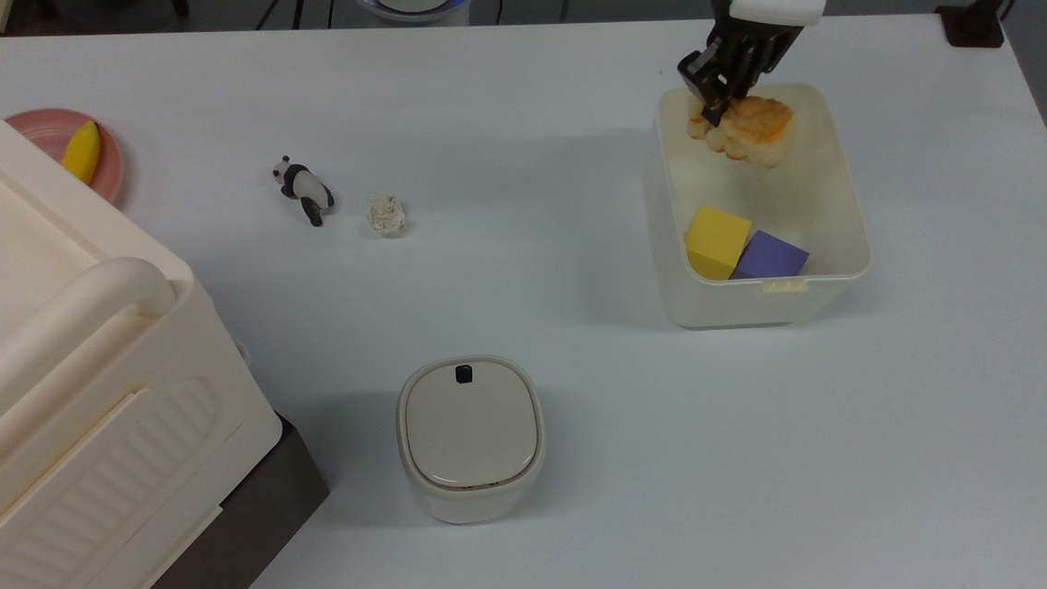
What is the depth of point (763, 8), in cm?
58.5
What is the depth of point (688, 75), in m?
0.715
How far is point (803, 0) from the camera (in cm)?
57.4
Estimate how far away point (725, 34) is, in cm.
67.7
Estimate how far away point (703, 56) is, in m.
0.693
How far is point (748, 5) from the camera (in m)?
0.586
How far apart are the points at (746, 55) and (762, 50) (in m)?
0.029
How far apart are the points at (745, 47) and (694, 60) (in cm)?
4.3
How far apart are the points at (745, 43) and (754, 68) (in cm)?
4.8
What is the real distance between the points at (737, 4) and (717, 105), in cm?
17.9
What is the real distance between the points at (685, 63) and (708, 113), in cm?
9.3
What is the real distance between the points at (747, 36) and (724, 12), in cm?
3.8
